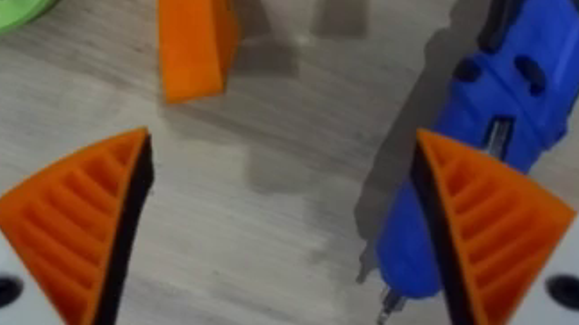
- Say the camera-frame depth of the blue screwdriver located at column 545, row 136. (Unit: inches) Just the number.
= 11
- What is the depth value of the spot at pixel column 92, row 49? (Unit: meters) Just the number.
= 0.30
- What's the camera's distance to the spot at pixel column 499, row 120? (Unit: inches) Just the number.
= 11
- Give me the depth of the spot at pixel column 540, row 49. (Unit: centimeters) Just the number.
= 26
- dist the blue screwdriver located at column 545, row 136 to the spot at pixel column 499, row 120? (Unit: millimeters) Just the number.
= 23
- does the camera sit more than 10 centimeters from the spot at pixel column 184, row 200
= Yes.
